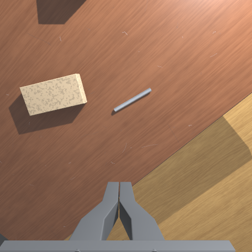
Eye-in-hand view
camera depth of pixel (120, 65) (meters) ... 0.320
camera depth of the box @ (54, 94) (meters) ... 0.312
farther from camera (pixel (228, 130) vs pixel (68, 78)) ... pixel (228, 130)
